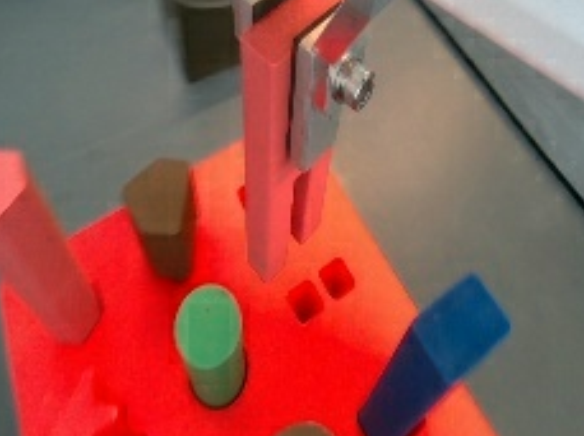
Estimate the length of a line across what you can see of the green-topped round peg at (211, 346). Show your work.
Real size ≈ 3.0 cm
Edge pixels: (178, 349), (242, 344)
Size in the image = √((242 − 178)² + (349 − 344)²) = 64 px
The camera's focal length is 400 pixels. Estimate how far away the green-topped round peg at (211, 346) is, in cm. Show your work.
Distance = focal length × real size / size in the image = 400 × 3.0 / 64 = 18.8 cm
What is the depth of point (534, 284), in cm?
31.8
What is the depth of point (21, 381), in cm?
23.3
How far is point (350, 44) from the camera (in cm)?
11.0
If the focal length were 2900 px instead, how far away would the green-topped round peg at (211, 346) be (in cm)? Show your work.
Distance = focal length × real size / size in the image = 2900 × 3.0 / 64 = 135.9 cm
